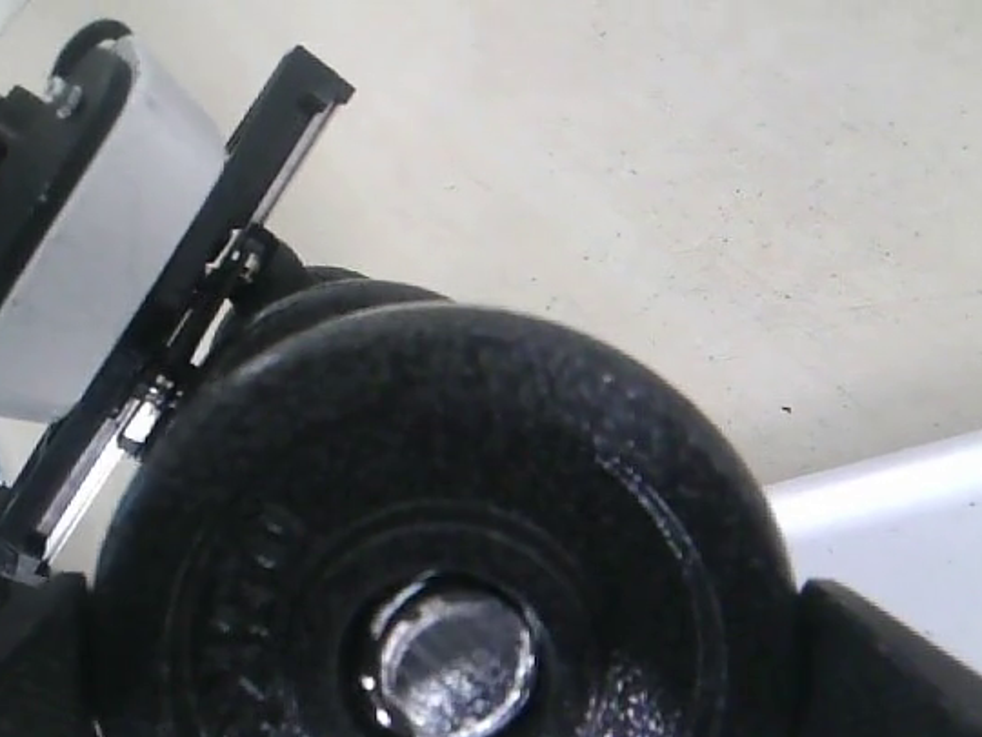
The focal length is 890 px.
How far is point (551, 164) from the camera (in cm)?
43.6
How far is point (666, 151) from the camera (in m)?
0.407
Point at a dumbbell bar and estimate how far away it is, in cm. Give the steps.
Pixel: (455, 665)
Endpoints: (395, 621), (512, 722)
Apparent span = sqrt((512 - 395)^2 + (722 - 621)^2) = 155 px
Actual span: about 1.5 cm
Depth = focal length * actual span / apparent span = 890 * 1.5 / 155 = 8.6 cm
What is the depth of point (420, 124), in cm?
49.0
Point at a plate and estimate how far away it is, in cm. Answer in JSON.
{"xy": [439, 599], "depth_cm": 9.0}
